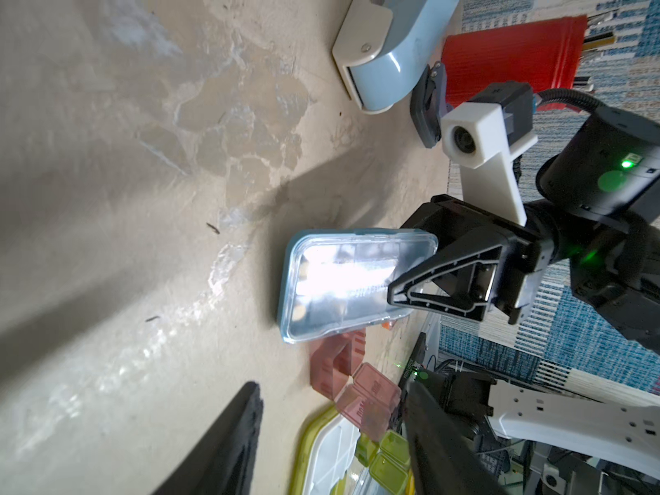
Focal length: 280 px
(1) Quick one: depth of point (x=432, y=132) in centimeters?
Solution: 34.4 cm
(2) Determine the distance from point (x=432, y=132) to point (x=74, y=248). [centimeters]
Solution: 35.9 cm
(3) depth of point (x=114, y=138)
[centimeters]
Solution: 8.6 cm
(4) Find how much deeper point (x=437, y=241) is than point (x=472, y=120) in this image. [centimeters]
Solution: 4.5 cm
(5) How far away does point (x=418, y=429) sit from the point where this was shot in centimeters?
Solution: 8.7 cm
